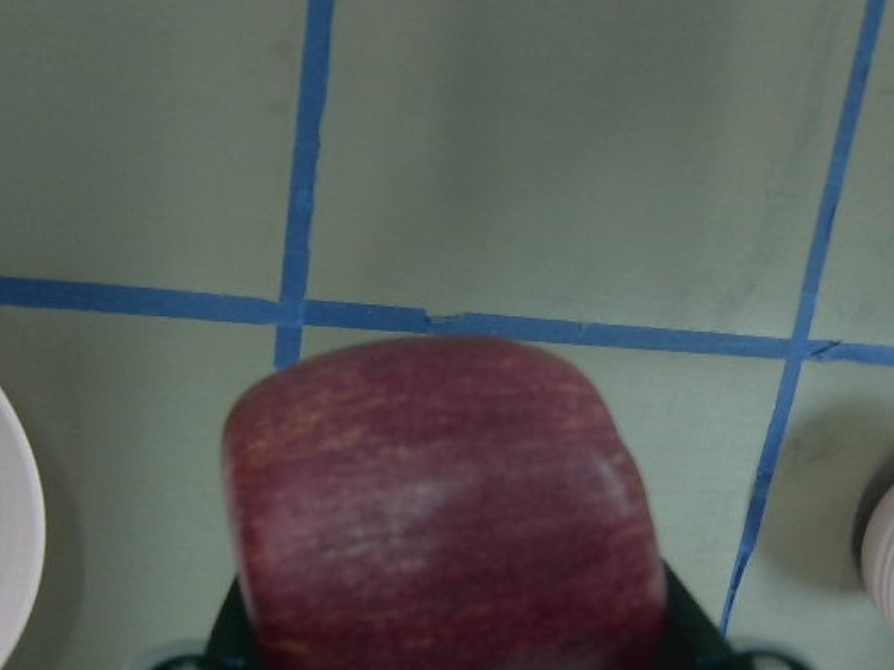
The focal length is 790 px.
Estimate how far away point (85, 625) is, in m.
0.303
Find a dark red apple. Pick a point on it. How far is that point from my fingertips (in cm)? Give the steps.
Where the fingertips would meet: at (451, 595), depth ≈ 15.9 cm
Dark red apple: at (451, 567), depth ≈ 11.6 cm
Forward = object depth - fingertip depth = 11.6 - 15.9 = -4.3 cm
Right of the fingertips ≈ -0.3 cm
Down from the fingertips ≈ -1.5 cm
Straight-line distance = √(forward² + right² + down²) = √((-4.3)² + (-0.3)² + (-1.5)²) = 4.6 cm
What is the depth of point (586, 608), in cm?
12.2
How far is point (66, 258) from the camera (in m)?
0.269
